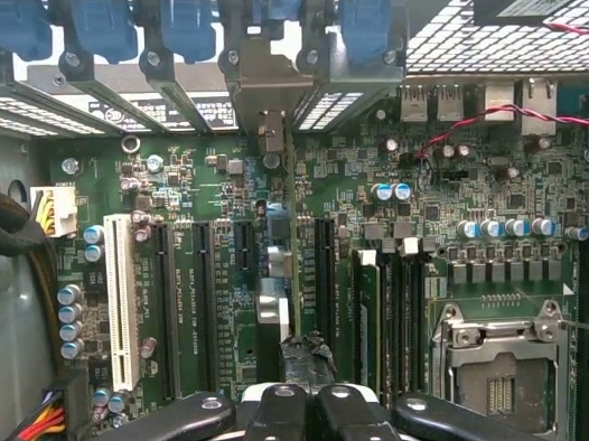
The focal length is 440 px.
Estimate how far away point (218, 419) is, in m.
0.095
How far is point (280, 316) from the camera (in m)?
0.161
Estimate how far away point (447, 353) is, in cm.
23.2
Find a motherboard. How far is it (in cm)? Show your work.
Location: (429, 261)
Edges: (59, 254), (578, 268)
Size in pixels = sqrt((578 - 59)**2 + (268 - 254)**2) = 519 px
Real size ~ 27.3 cm
Depth = focal length * real size / size in pixels = 440 * 27.3 / 519 = 23.1 cm
